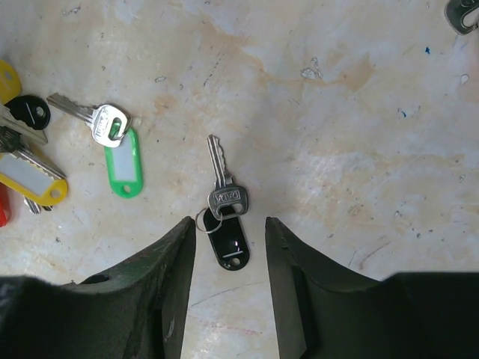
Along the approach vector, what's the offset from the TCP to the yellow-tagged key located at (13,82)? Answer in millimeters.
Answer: Still 78 millimetres.
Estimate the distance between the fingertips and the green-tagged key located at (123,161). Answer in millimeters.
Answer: The gap is 85 millimetres.
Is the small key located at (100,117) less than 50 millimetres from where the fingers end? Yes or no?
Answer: No
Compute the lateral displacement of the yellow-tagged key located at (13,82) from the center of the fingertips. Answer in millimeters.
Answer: From here, 132 millimetres to the left.
